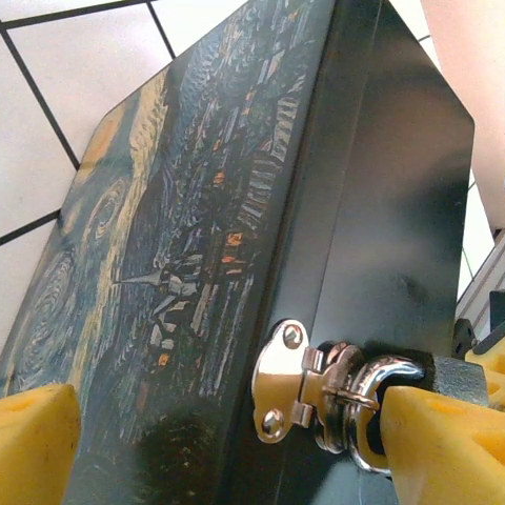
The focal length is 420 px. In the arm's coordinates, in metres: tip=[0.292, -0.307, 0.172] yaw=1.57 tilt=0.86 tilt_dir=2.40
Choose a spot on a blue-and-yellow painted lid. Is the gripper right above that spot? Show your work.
Blue-and-yellow painted lid: at (205, 242)
Where the gripper would land: (230, 406)
Gap right in the image: about 0.003 m
Gap up in the image: about 0.040 m
Image right, in the arm's axes = (cos(yaw), sin(yaw)) = (cos(1.57), sin(1.57)) = (0.001, 1.000)
Image up, in the arm's axes = (-sin(yaw), cos(yaw)) = (-1.000, 0.001)
Move = gap right * image right + gap up * image up = 0.003 * (0.001, 1.000) + 0.040 * (-1.000, 0.001) = (-0.040, 0.003) m
Target = tip + move = (0.292, -0.307) + (-0.040, 0.003) = (0.252, -0.304) m
Distance to move = sqrt((-0.040)^2 + 0.003^2) = 0.040 m
Lined up (within 0.02 m)? 0.040 >= 0.02, so no
